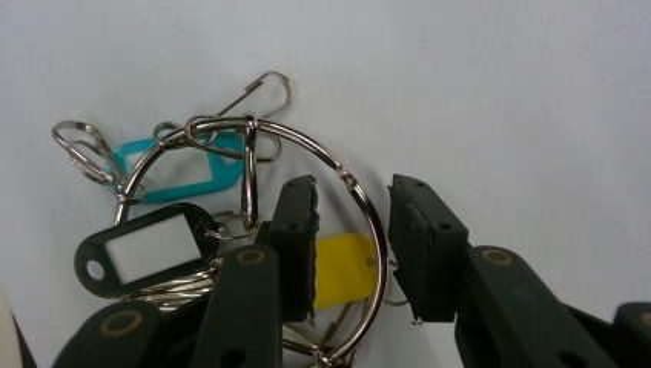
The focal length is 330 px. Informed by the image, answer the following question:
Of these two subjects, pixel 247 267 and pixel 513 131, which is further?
pixel 513 131

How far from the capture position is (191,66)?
0.390 ft

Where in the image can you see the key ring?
[361, 207]

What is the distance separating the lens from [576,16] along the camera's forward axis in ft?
0.388

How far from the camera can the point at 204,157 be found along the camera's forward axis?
11.6 cm

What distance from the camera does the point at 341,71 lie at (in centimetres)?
11.9

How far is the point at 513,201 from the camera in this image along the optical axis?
0.118 metres

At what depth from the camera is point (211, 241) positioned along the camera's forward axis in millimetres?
103

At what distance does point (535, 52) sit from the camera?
118mm

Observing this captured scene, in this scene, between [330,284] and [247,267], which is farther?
[330,284]

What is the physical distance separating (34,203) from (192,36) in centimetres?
8.3

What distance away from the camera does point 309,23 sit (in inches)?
4.68

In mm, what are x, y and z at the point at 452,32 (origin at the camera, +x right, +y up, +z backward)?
(45, 54, -119)

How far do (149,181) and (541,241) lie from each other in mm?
140

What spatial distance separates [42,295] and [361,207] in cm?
12.0

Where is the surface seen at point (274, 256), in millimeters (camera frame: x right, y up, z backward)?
(-10, -15, -67)

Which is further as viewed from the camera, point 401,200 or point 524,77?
point 524,77

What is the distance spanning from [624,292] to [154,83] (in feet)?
0.600
